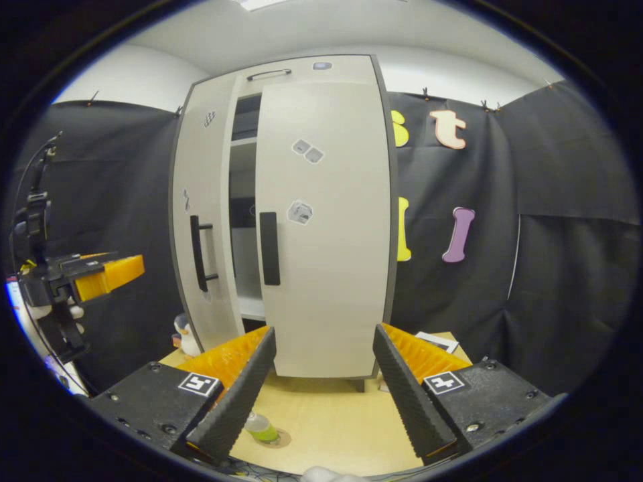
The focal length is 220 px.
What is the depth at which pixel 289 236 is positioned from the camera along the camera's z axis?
378mm

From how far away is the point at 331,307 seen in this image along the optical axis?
404 mm

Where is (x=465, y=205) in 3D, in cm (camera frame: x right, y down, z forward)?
(63.9, -18.2, 79.3)

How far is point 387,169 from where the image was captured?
35.3cm

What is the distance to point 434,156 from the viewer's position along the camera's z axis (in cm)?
78.2

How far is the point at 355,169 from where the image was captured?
13.88 inches

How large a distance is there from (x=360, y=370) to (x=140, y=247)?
2.895 ft

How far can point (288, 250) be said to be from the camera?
38.2 cm

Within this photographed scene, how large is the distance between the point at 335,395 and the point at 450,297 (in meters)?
0.74

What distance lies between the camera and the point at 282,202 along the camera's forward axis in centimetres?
36.7

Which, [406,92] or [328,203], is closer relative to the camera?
[328,203]

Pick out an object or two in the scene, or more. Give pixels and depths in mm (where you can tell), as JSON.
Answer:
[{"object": "table", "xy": [331, 415]}, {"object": "round coaster", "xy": [279, 440]}, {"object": "shelves", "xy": [243, 201], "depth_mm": 688}, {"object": "card", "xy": [437, 341]}]

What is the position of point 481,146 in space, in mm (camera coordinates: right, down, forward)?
(768, -519, 717)

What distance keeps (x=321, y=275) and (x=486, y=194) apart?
0.91 m

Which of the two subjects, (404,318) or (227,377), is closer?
(227,377)

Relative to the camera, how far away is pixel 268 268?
14.68 inches

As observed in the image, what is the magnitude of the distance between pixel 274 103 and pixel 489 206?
0.98 metres

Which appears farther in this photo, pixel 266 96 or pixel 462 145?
pixel 462 145
